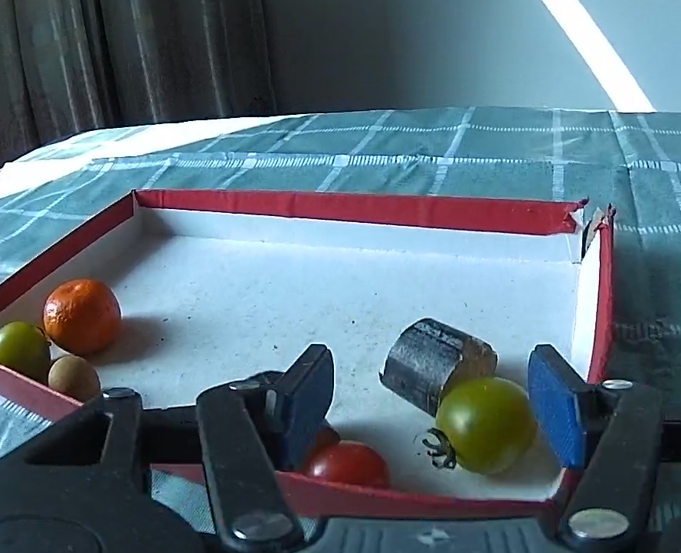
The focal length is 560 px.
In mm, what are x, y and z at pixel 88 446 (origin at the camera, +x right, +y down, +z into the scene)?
(-42, 28, 85)

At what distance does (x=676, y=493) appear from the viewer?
0.514ft

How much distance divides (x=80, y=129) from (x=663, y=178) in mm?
937

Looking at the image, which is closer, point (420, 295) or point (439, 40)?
point (420, 295)

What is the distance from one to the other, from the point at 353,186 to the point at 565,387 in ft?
1.168

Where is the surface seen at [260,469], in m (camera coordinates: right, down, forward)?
(-0.011, 0.026, 0.074)

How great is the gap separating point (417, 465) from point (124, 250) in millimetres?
277

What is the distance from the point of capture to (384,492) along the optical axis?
0.158 metres

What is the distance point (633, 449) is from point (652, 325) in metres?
0.203

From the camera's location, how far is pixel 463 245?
316 millimetres

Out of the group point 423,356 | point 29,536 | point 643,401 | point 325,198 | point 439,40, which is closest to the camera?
point 29,536

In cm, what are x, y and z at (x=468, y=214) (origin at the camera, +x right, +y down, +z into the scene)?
(7.1, -3.4, 31.2)

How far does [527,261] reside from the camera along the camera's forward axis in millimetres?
302

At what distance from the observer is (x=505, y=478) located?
0.189m

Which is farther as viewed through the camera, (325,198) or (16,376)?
(325,198)

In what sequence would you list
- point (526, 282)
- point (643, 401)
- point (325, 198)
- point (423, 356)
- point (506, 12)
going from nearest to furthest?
point (643, 401), point (423, 356), point (526, 282), point (325, 198), point (506, 12)

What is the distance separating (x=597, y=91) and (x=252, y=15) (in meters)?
0.821

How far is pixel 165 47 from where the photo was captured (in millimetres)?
1128

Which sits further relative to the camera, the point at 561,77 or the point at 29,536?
the point at 561,77

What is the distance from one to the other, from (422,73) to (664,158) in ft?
2.688

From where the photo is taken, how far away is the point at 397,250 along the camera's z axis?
333 millimetres

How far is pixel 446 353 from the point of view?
0.205 metres

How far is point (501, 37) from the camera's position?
101.0cm
